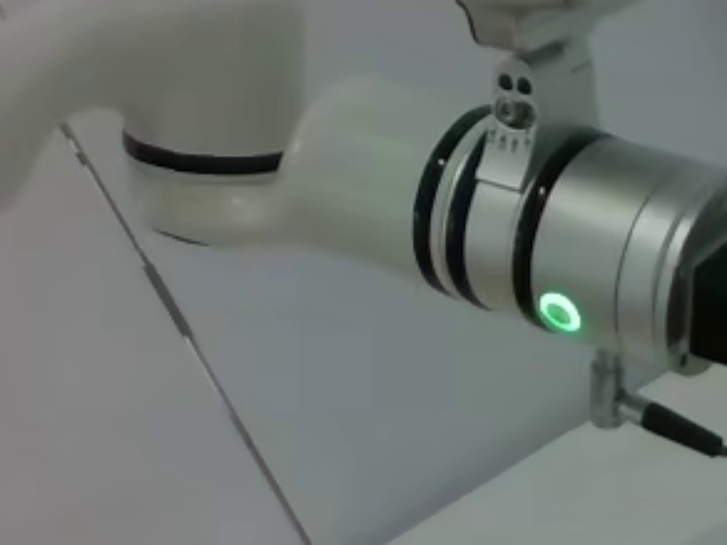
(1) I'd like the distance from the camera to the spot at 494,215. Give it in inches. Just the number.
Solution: 17.3
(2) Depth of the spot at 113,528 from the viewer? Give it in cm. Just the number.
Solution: 86.5
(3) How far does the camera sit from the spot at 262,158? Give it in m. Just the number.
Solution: 0.489
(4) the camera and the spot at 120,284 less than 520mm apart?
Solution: No.
